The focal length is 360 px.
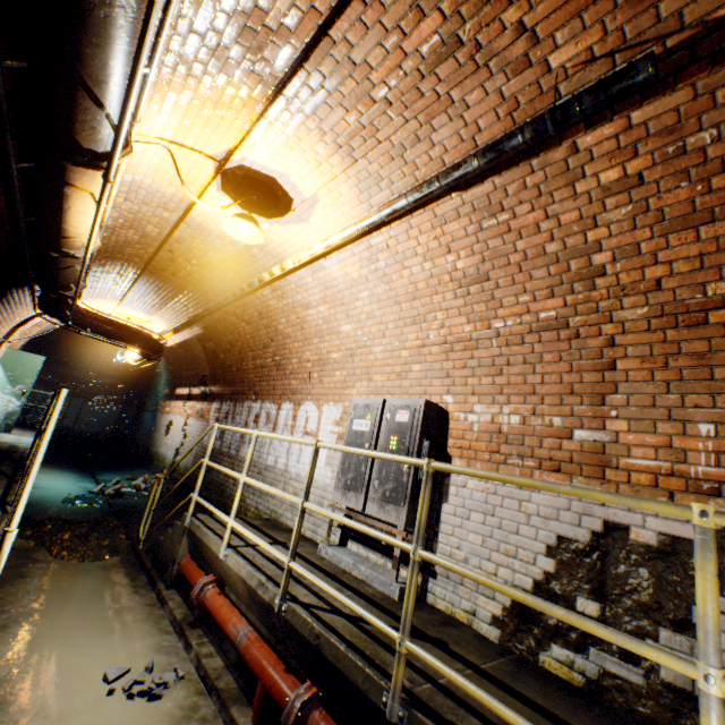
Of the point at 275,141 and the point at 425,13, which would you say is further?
the point at 275,141

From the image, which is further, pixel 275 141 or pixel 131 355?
pixel 131 355

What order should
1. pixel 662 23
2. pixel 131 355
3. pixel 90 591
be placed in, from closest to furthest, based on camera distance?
pixel 662 23, pixel 90 591, pixel 131 355

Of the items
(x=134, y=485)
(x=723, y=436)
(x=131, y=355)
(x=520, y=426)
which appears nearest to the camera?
(x=723, y=436)

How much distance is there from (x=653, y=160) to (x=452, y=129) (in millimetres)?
1398

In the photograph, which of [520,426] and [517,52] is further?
[520,426]

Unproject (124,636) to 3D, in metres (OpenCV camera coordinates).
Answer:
(-2.40, 2.75, 3.65)

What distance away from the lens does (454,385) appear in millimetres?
3916

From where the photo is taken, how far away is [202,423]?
9766 mm

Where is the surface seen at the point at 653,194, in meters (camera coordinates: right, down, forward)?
(1.97, -1.14, 2.46)

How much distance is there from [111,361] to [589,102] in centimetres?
1941

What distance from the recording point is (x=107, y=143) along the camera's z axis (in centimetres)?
220

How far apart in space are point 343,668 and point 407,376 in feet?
9.44

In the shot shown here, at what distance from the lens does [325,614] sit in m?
2.74

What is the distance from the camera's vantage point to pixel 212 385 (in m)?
9.75

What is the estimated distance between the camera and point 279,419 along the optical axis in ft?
21.9

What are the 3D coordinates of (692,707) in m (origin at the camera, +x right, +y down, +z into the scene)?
(1.89, 1.98, 2.08)

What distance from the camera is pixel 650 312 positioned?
2645mm

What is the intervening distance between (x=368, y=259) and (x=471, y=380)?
1.88 m

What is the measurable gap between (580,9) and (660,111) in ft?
2.53

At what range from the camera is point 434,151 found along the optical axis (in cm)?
309

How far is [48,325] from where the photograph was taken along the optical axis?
10984 mm

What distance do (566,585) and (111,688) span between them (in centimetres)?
363
